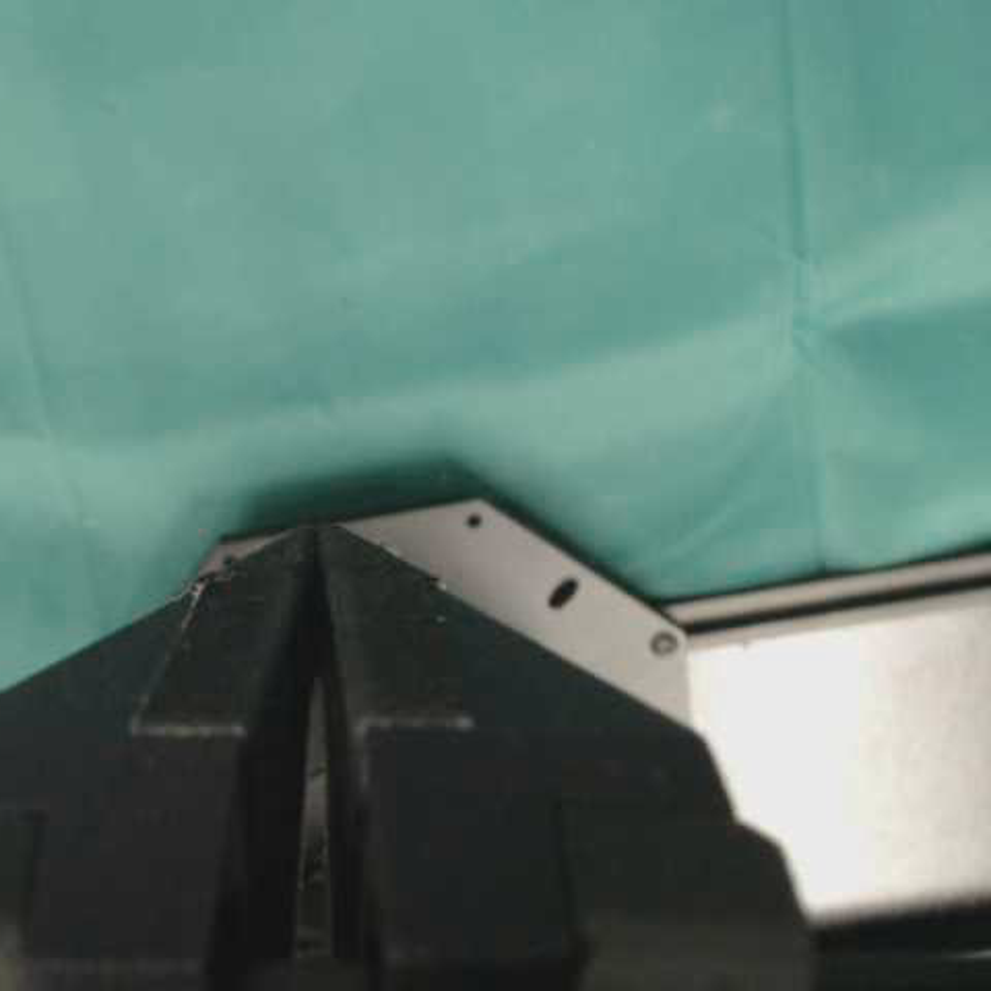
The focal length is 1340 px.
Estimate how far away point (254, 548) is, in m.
0.429
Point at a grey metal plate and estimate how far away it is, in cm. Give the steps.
Position in the image: (537, 581)
Edge pixels: (408, 510), (687, 684)
Size in the image = √((687 - 408)² + (684 - 510)²) = 329 px
True size ≈ 10.6 cm
Distance = focal length × true size / size in the image = 1340 × 10.6 / 329 = 43.2 cm
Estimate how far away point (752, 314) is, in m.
0.419
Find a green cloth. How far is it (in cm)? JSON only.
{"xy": [292, 248], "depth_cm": 41.1}
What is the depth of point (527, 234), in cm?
41.0
